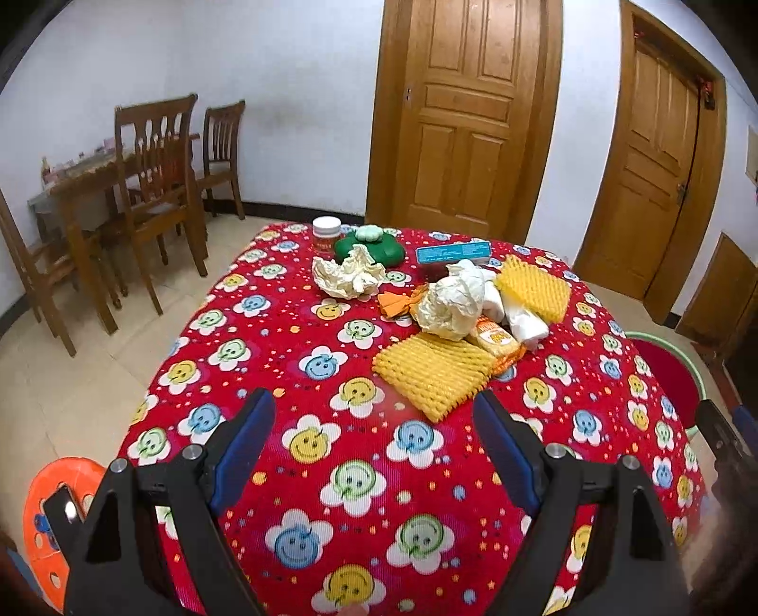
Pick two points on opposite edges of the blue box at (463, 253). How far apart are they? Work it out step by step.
True span ≈ 8.9 cm
Edge pixels: (416, 257), (491, 251)
Apparent span = √((491 − 416)² + (257 − 251)²) = 75 px
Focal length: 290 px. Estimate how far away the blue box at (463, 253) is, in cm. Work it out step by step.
Distance from the camera = focal length × true span / apparent span = 290 × 8.9 / 75 = 34.4 cm
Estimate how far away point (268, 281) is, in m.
0.34
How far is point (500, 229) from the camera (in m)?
1.69
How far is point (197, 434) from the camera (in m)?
0.17
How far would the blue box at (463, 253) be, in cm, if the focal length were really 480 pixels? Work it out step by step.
Distance from the camera = focal length × true span / apparent span = 480 × 8.9 / 75 = 57.0 cm
